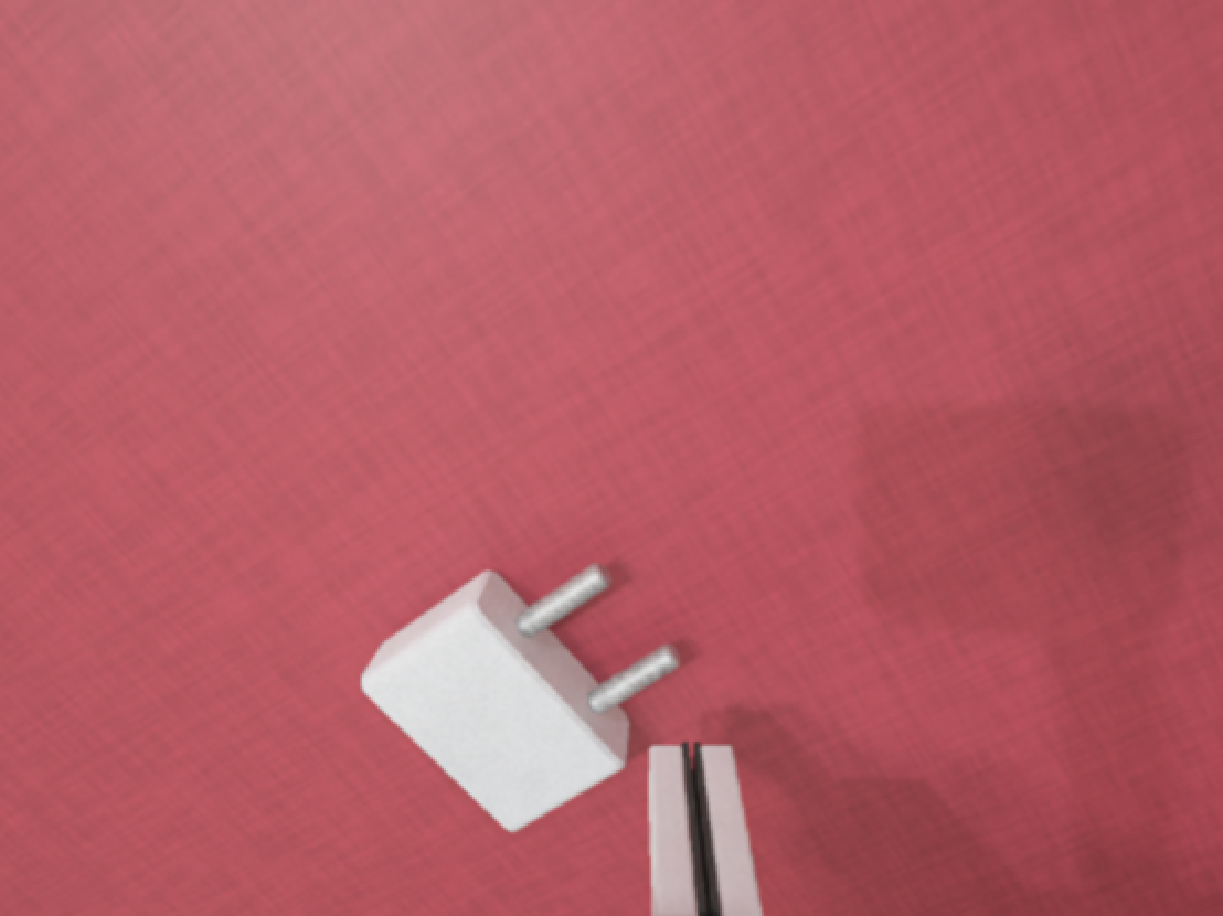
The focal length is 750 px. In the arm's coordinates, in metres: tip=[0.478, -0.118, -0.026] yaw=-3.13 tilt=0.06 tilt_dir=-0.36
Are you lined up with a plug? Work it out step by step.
Plug: pixel (508, 696)
Where the gripper would land: (687, 683)
Offset right in the picture ≈ -0.029 m
Offset up in the picture ≈ 0.006 m
Picture right, in the arm's axes = (cos(yaw), sin(yaw)) = (cos(-3.13), sin(-3.13)) = (-1.000, -0.012)
Picture up, in the arm's axes = (-sin(yaw), cos(yaw)) = (0.012, -1.000)
Move = offset right × picture right + offset up × picture up = -0.029 × (-1.000, -0.012) + 0.006 × (0.012, -1.000) = (0.029, -0.006) m
Goal = tip + move = (0.478, -0.118) + (0.029, -0.006) = (0.507, -0.124) m
Length of the move = √(0.029² + (-0.006)²) = 0.030 m
Lined up (within 0.02 m)? 0.030 ≥ 0.02, so no
